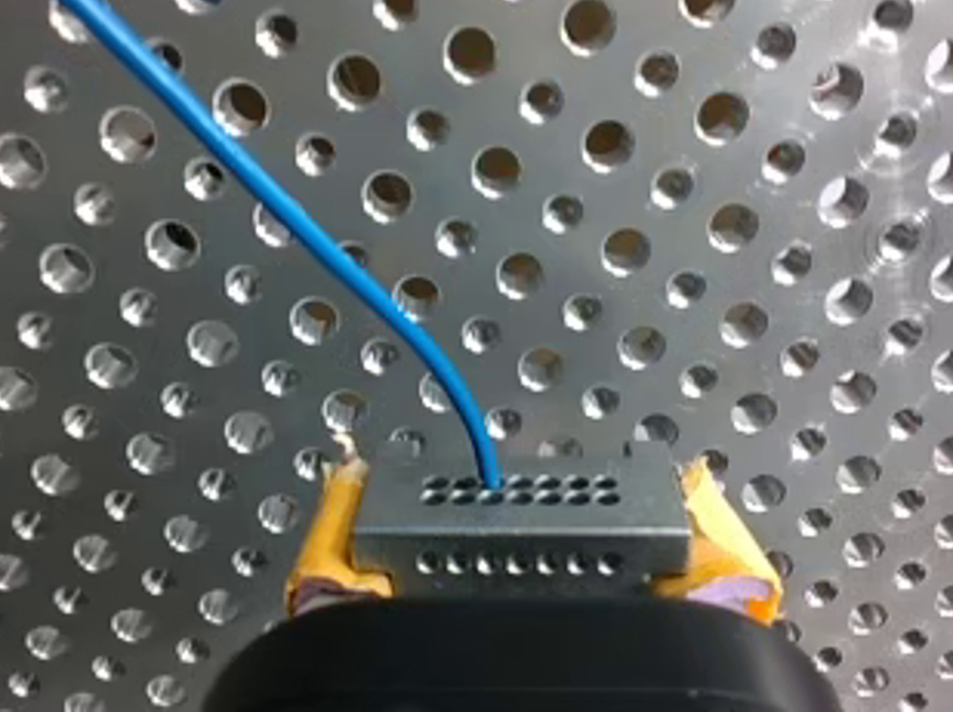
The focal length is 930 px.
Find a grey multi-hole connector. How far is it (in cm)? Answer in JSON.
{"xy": [581, 531], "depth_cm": 10.7}
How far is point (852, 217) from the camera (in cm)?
17.3
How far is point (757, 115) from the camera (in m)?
0.16
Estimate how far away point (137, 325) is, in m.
0.17
